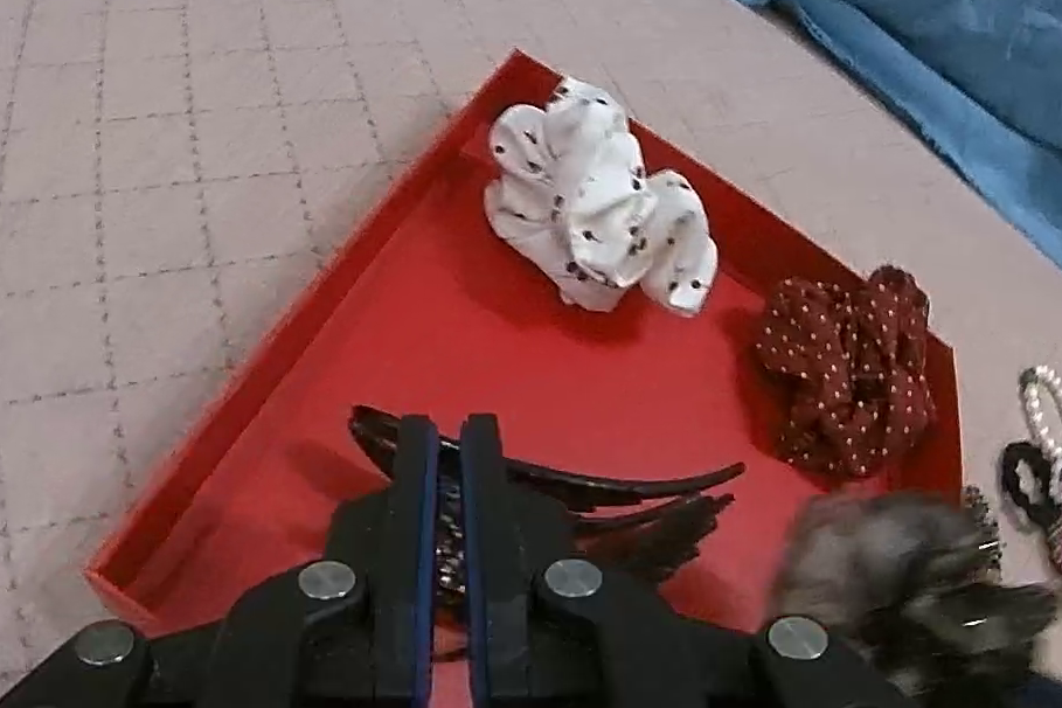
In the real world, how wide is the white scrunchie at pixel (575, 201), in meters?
0.046 m.
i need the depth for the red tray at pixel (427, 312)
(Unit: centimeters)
21.9 cm.
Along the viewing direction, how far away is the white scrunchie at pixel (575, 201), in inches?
8.3 in.
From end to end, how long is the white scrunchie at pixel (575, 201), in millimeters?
88 mm.
